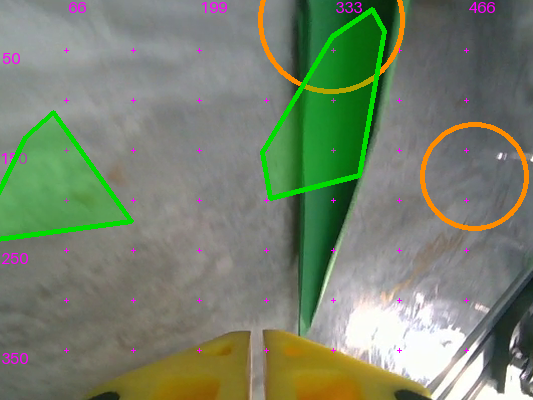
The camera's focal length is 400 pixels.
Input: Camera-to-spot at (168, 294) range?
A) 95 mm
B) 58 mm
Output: A
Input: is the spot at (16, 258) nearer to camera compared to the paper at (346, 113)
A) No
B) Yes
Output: B
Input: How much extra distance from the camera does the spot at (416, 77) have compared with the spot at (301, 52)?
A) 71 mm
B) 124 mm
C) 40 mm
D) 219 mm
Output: C
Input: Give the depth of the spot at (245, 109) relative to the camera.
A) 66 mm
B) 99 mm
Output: B
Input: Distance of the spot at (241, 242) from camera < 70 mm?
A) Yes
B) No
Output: B
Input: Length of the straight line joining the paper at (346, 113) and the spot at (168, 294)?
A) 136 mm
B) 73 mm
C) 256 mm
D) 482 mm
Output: B
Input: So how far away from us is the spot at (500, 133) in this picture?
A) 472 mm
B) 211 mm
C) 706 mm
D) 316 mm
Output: B
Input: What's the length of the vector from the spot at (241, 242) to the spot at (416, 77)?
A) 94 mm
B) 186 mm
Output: A
